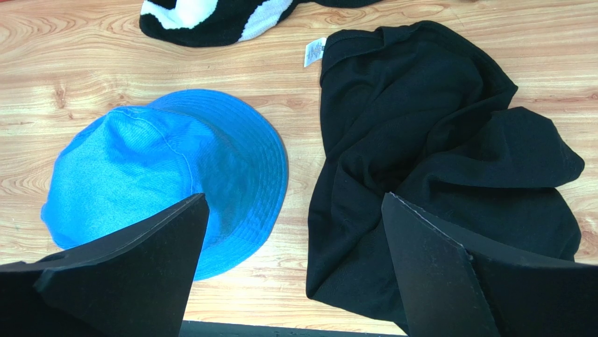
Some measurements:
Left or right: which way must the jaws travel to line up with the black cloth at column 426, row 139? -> right
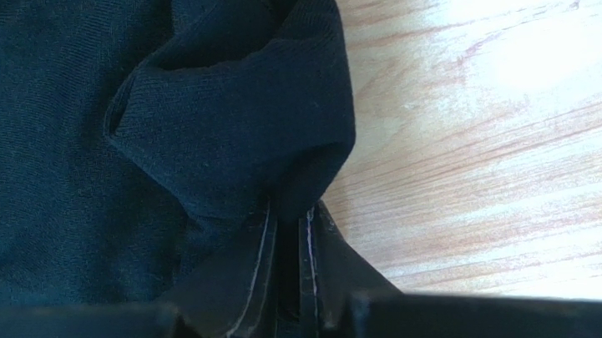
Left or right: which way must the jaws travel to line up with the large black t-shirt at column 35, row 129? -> left
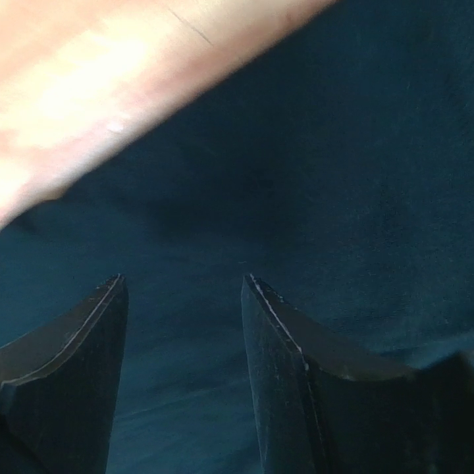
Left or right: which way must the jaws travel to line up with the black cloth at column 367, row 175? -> right
